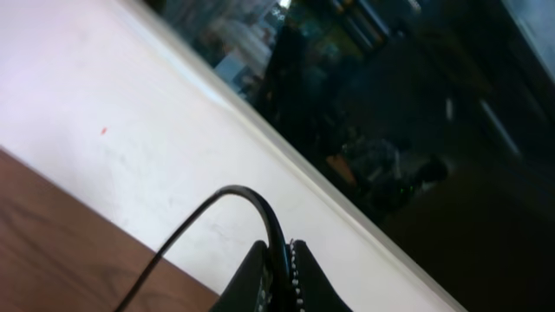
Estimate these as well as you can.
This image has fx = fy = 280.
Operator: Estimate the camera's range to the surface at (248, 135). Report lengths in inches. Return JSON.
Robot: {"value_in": 20.3}
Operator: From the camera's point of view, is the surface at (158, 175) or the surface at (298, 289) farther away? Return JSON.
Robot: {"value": "surface at (158, 175)"}
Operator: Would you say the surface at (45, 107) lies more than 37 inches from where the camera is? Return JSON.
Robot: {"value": false}
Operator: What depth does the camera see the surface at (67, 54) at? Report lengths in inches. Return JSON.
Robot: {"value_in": 18.5}
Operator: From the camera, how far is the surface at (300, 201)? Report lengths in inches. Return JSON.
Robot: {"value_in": 22.2}
